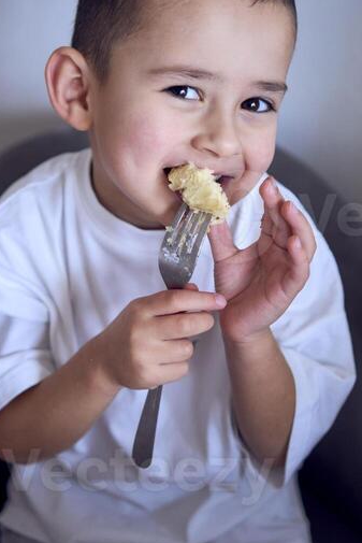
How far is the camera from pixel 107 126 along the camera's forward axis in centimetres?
76

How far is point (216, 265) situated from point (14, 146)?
448mm

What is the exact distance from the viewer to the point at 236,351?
791mm

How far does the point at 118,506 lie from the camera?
0.95 m

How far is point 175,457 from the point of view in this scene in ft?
3.01

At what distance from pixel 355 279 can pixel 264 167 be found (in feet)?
1.02

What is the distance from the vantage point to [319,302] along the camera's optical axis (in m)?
0.88

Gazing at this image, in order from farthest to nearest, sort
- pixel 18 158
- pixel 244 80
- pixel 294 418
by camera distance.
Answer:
pixel 18 158, pixel 294 418, pixel 244 80

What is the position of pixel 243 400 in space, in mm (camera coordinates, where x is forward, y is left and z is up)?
(833, -63, -130)

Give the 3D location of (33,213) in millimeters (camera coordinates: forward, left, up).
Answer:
(938, 173, 68)

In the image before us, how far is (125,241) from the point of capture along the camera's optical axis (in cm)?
89

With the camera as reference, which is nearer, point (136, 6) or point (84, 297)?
point (136, 6)

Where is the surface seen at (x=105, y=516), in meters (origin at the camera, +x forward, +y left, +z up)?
(0.94, 0.09, -0.28)

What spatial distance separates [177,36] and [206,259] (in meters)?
0.27

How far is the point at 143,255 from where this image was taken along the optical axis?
0.89 meters

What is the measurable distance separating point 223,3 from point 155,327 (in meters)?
0.28

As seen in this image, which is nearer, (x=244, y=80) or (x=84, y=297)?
(x=244, y=80)

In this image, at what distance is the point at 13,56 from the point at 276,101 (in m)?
0.46

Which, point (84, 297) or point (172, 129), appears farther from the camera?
point (84, 297)

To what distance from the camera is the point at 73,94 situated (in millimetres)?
809

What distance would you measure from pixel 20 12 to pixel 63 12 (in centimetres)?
7

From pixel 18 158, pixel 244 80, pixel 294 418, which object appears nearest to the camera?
pixel 244 80

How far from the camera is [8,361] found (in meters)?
0.88
